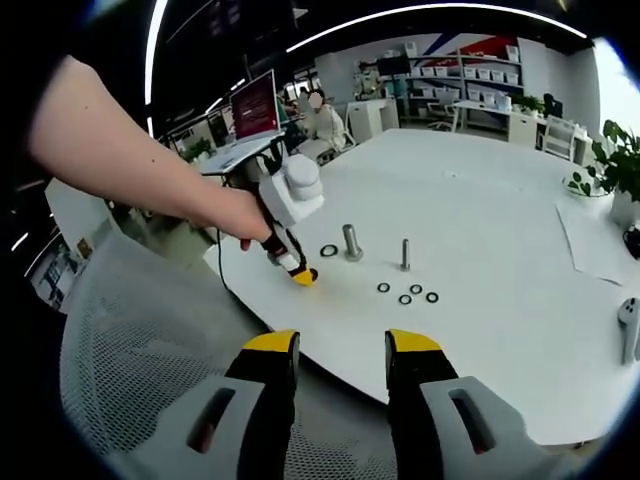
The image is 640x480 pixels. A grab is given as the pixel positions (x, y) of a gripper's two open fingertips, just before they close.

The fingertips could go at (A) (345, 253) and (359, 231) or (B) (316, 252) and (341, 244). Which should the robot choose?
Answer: A

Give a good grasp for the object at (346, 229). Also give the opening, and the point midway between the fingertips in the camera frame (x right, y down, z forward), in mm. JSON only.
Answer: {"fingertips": [[337, 242], [364, 240]], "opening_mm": 46, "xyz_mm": [29, 5, 353]}

